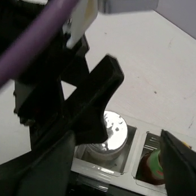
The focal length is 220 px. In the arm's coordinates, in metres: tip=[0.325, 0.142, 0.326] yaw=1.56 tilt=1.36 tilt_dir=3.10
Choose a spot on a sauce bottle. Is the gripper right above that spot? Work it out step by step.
Sauce bottle: pixel (151, 167)
Going straight down, the gripper lands at: (102, 180)
Error right in the picture ≈ 0.063 m
Error up in the picture ≈ 0.014 m
Picture right, in the arm's axes = (cos(yaw), sin(yaw)) = (cos(1.56), sin(1.56)) = (0.011, 1.000)
Picture up, in the arm's axes = (-sin(yaw), cos(yaw)) = (-1.000, 0.011)
Move = error right × picture right + error up × picture up = 0.063 × (0.011, 1.000) + 0.014 × (-1.000, 0.011) = (-0.013, 0.063) m
Target = tip + move = (0.325, 0.142) + (-0.013, 0.063) = (0.312, 0.205) m
Distance to move = √((-0.013)² + 0.063²) = 0.064 m
Lined up (within 0.02 m)? 0.064 ≥ 0.02, so no
